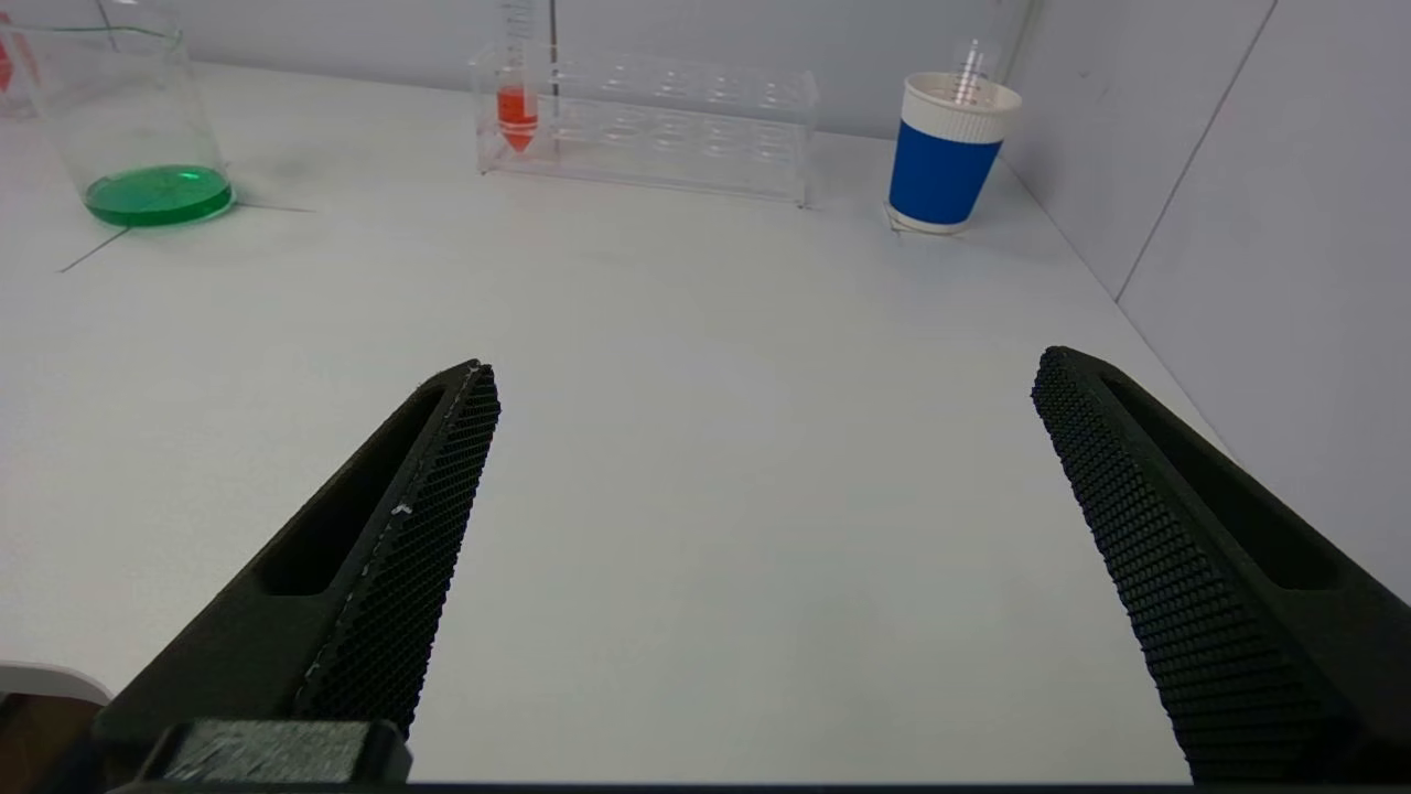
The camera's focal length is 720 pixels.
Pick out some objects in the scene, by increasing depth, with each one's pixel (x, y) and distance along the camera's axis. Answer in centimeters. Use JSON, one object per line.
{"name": "clear beaker with green liquid", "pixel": [110, 83], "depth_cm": 36.0}
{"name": "blue and white paper cup", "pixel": [946, 149], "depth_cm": 45.8}
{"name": "tube with red liquid", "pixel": [517, 114], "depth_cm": 49.6}
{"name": "clear plastic tube rack", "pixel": [634, 119], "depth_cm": 58.5}
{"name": "clear plastic tube", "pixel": [975, 60], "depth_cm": 62.5}

